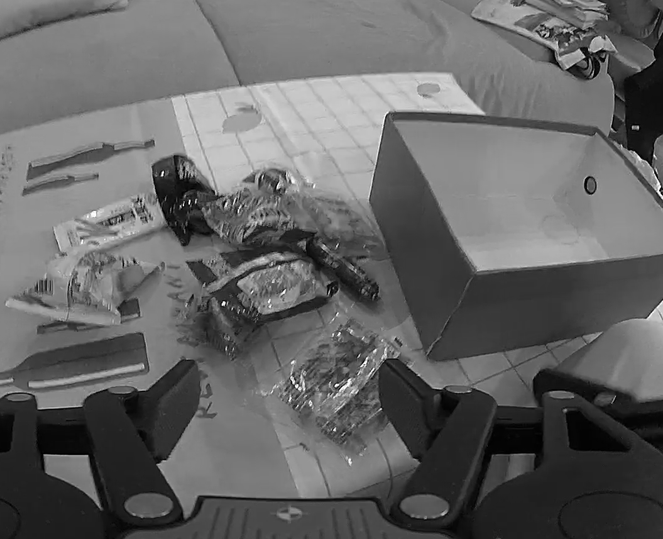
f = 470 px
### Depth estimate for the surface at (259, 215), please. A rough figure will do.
42 cm

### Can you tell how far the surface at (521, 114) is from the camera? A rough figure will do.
98 cm

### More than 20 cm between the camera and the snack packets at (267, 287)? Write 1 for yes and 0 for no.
1

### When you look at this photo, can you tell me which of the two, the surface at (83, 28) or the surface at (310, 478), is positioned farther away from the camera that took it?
the surface at (83, 28)

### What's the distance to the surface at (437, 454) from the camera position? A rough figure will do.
8 cm

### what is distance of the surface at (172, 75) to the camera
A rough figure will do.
70 cm

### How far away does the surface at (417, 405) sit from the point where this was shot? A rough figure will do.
11 cm

